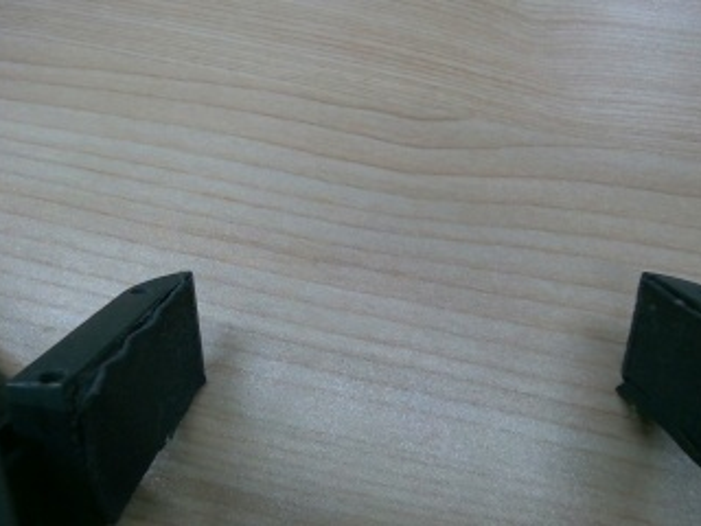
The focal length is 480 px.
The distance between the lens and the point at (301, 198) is 11.7 cm.
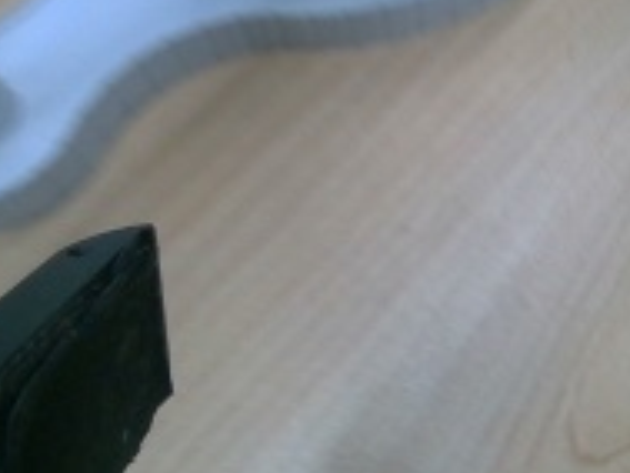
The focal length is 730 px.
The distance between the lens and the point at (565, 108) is 18.8 cm.
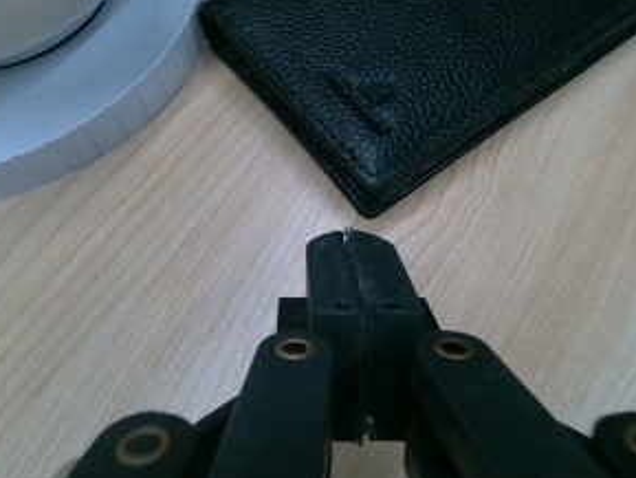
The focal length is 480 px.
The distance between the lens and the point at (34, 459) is 11.4 cm.
